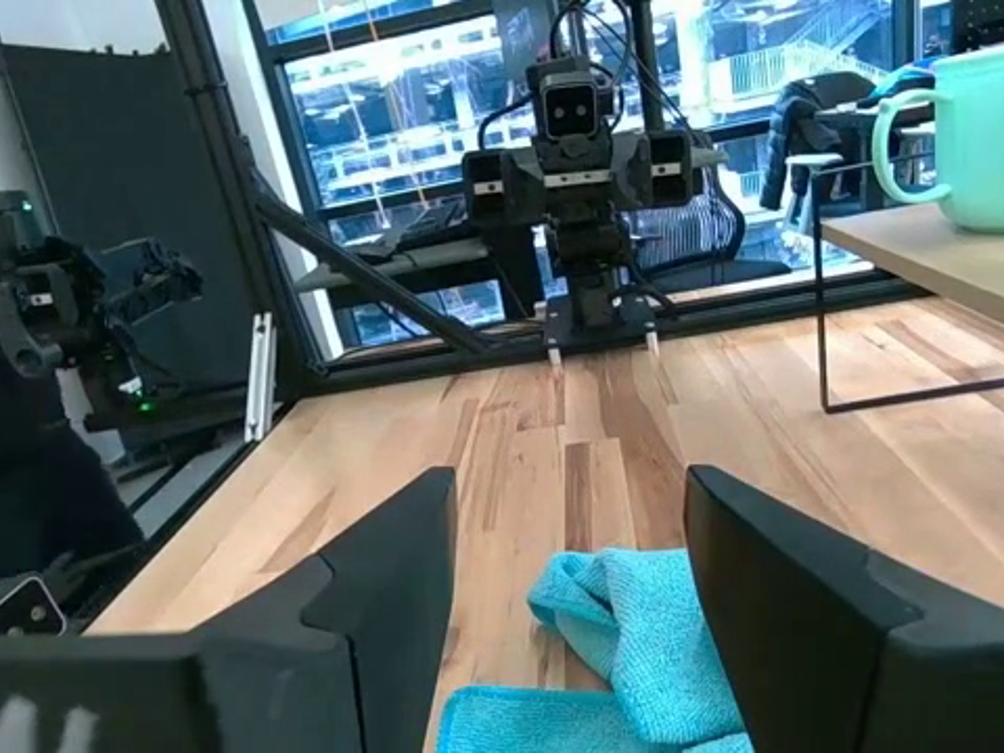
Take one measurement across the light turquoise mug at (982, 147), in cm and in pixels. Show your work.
Physical span ≈ 9.0 cm
Edge pixels: (980, 51), (985, 231)
Apparent span = sqrt((985 - 980)^2 + (231 - 51)^2) = 180 px
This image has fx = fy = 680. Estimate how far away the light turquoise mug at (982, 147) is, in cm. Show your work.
Depth = focal length * physical span / apparent span = 680 * 9.0 / 180 = 34.0 cm
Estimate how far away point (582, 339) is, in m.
0.75
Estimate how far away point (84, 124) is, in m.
2.90
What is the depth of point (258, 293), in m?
0.77
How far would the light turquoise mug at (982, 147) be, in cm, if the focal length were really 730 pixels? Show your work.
Depth = focal length * physical span / apparent span = 730 * 9.0 / 180 = 36.5 cm
